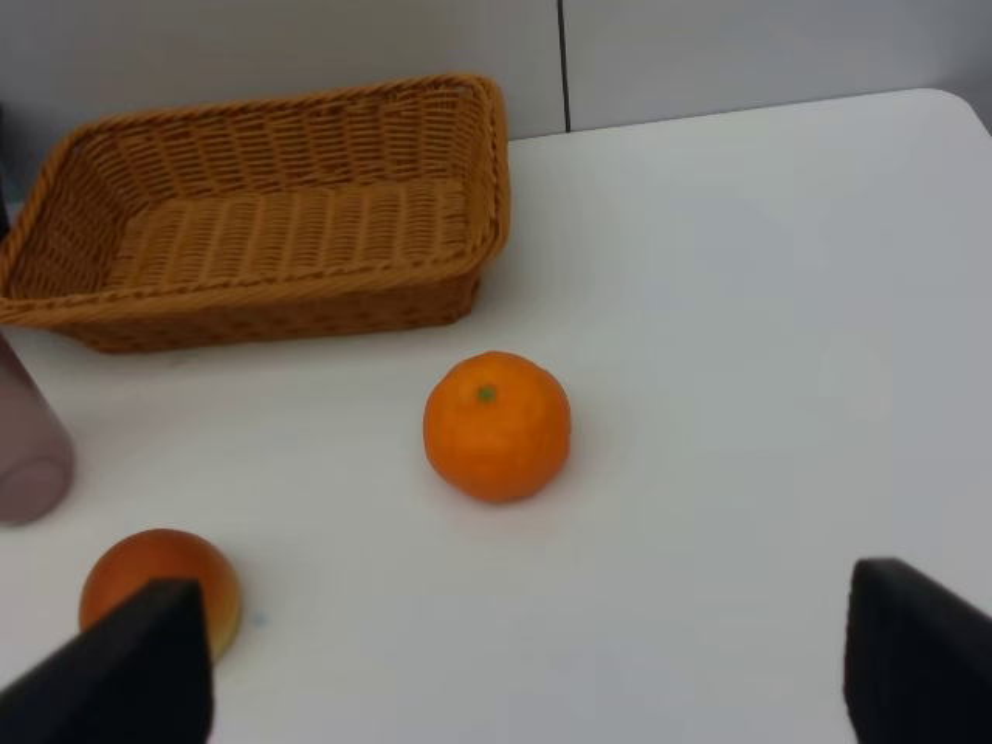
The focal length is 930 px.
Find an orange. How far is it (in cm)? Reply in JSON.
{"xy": [496, 427], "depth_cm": 42.3}
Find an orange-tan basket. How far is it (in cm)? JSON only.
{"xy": [265, 303], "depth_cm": 49.4}
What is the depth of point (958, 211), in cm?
55.5
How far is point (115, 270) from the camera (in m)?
0.617
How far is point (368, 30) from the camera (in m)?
0.613
